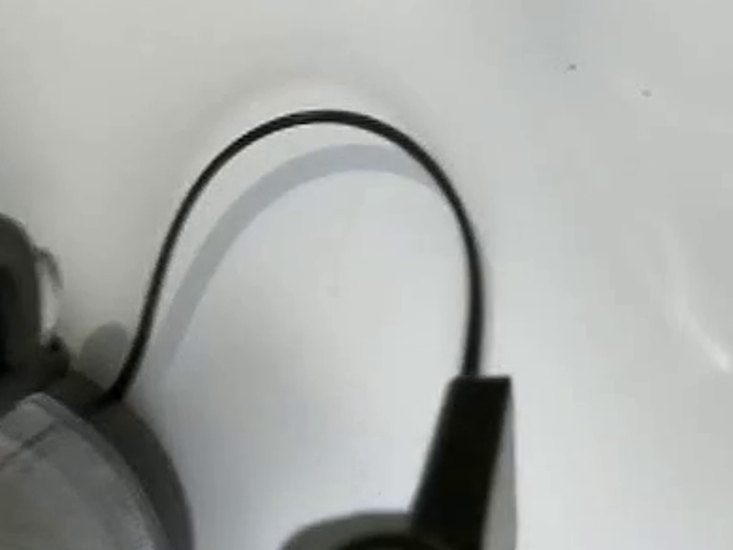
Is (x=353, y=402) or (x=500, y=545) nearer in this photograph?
(x=500, y=545)

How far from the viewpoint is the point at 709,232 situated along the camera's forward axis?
477 millimetres

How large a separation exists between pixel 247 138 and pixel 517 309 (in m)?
0.112

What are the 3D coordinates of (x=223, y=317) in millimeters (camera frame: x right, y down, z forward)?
(-50, 15, 519)

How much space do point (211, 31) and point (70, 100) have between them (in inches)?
2.23

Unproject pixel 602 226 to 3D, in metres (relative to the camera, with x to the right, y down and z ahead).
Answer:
(0.083, -0.017, 0.485)

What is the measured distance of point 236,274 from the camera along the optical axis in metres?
0.515

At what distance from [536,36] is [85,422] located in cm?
19.7

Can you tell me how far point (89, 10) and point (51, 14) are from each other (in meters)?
0.013

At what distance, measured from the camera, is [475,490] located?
131mm

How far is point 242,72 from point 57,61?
0.212 feet

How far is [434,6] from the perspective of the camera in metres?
0.480

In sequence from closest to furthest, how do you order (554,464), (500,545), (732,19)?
(500,545) < (732,19) < (554,464)

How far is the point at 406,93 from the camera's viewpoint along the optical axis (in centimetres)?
48.9

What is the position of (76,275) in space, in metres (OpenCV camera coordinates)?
(-0.101, 0.000, 0.527)

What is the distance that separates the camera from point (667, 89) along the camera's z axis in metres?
0.469

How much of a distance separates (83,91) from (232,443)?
137 millimetres

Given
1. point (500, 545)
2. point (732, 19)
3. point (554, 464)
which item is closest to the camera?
point (500, 545)

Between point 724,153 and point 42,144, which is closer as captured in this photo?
point 724,153

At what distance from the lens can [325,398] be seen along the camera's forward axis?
0.519 meters

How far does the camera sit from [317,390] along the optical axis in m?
0.518

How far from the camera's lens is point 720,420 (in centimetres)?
49.1
